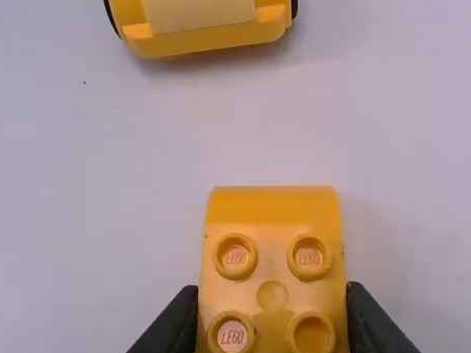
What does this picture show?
A yellow-orange toy brick with round studs sits between two dark gripper fingertips on a pale surface, with another yellow object partly in view at the top.
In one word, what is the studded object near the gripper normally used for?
Building
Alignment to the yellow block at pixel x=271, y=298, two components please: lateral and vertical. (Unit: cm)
right by 0.0 cm / up by 1.0 cm
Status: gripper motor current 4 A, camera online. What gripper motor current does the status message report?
4 A
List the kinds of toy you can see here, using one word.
Bricks
